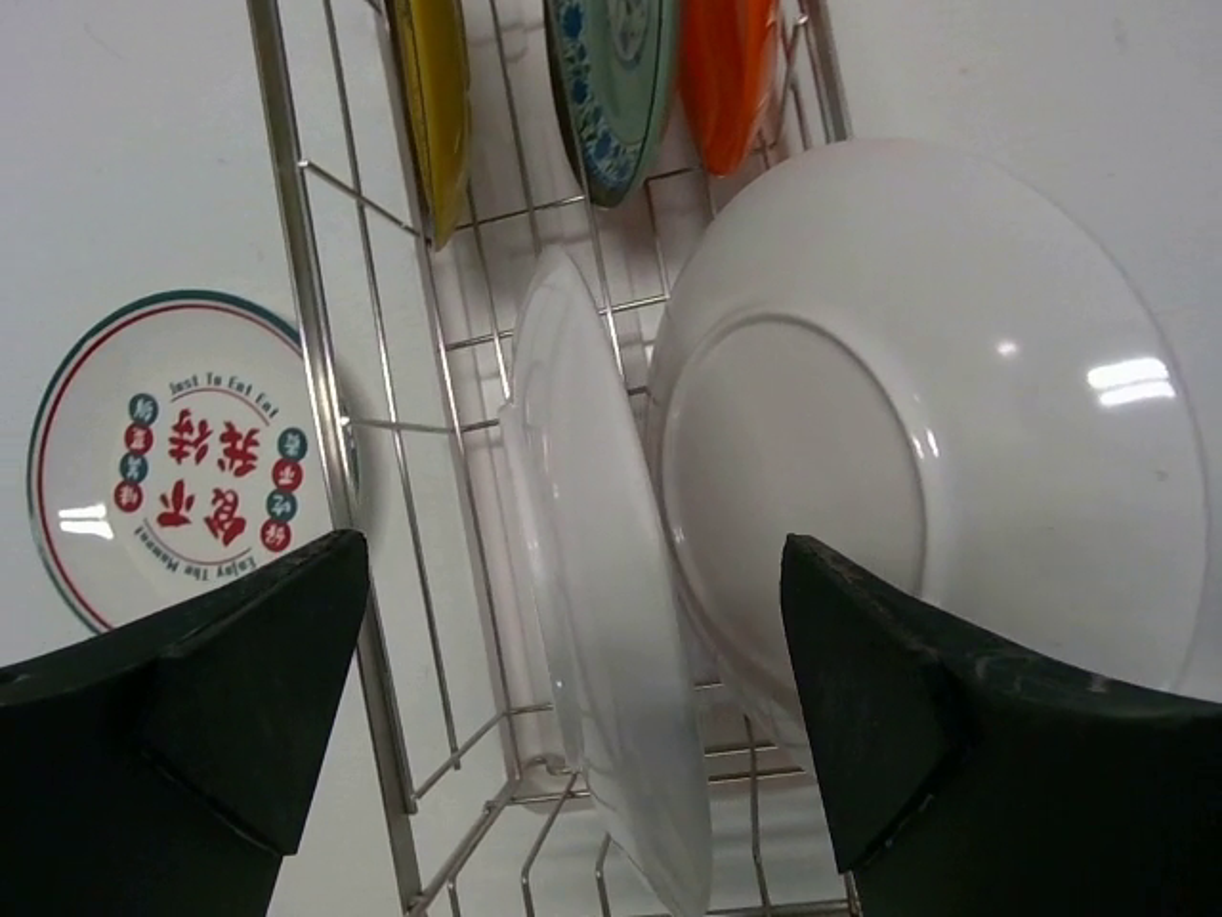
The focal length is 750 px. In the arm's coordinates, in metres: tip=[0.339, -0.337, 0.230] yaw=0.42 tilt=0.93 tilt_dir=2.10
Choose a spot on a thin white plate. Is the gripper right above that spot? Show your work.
Thin white plate: pixel (602, 631)
Going straight down, the gripper lands at: (578, 546)
Error right in the image ≈ 0.005 m
Error up in the image ≈ -0.018 m
Image right, in the arm's axes = (cos(yaw), sin(yaw)) = (cos(0.42), sin(0.42)) = (0.913, 0.408)
Image up, in the arm's axes = (-sin(yaw), cos(yaw)) = (-0.408, 0.913)
Move = error right × image right + error up × image up = 0.005 × (0.913, 0.408) + (-0.018) × (-0.408, 0.913) = (0.012, -0.014) m
Goal = tip + move = (0.339, -0.337) + (0.012, -0.014) = (0.351, -0.351) m
Distance to move = √(0.012² + (-0.014)²) = 0.018 m
Lined up (within 0.02 m)? 0.018 < 0.02, so yes
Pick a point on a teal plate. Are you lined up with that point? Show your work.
Teal plate: pixel (615, 86)
Going straight down, the gripper lands at: (578, 546)
Error right in the image ≈ -0.009 m (as if seen from straight overhead; perspective puts the point's pixel right of the landing spot)
Error up in the image ≈ 0.175 m
Image right, in the arm's axes = (cos(yaw), sin(yaw)) = (cos(0.42), sin(0.42)) = (0.913, 0.408)
Image up, in the arm's axes = (-sin(yaw), cos(yaw)) = (-0.408, 0.913)
Move = error right × image right + error up × image up = -0.009 × (0.913, 0.408) + 0.175 × (-0.408, 0.913) = (-0.080, 0.156) m
Goal = tip + move = (0.339, -0.337) + (-0.080, 0.156) = (0.259, -0.181) m
Distance to move = √((-0.080)² + 0.156²) = 0.175 m
Lined up (within 0.02 m)? 0.175 ≥ 0.02, so no
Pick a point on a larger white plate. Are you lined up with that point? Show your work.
Larger white plate: pixel (917, 421)
Going straight down, the gripper lands at: (578, 546)
Error right in the image ≈ 0.075 m
Error up in the image ≈ 0.029 m
Image right, in the arm's axes = (cos(yaw), sin(yaw)) = (cos(0.42), sin(0.42)) = (0.913, 0.408)
Image up, in the arm's axes = (-sin(yaw), cos(yaw)) = (-0.408, 0.913)
Move = error right × image right + error up × image up = 0.075 × (0.913, 0.408) + 0.029 × (-0.408, 0.913) = (0.057, 0.057) m
Goal = tip + move = (0.339, -0.337) + (0.057, 0.057) = (0.396, -0.280) m
Distance to move = √(0.057² + 0.057²) = 0.081 m
Lined up (within 0.02 m)? 0.081 ≥ 0.02, so no
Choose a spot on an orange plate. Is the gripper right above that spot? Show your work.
Orange plate: pixel (726, 77)
Going straight down, the gripper lands at: (578, 546)
Error right in the image ≈ 0.033 m
Error up in the image ≈ 0.136 m
Image right, in the arm's axes = (cos(yaw), sin(yaw)) = (cos(0.42), sin(0.42)) = (0.913, 0.408)
Image up, in the arm's axes = (-sin(yaw), cos(yaw)) = (-0.408, 0.913)
Move = error right × image right + error up × image up = 0.033 × (0.913, 0.408) + 0.136 × (-0.408, 0.913) = (-0.025, 0.138) m
Goal = tip + move = (0.339, -0.337) + (-0.025, 0.138) = (0.314, -0.199) m
Distance to move = √((-0.025)² + 0.138²) = 0.140 m
Lined up (within 0.02 m)? 0.140 ≥ 0.02, so no
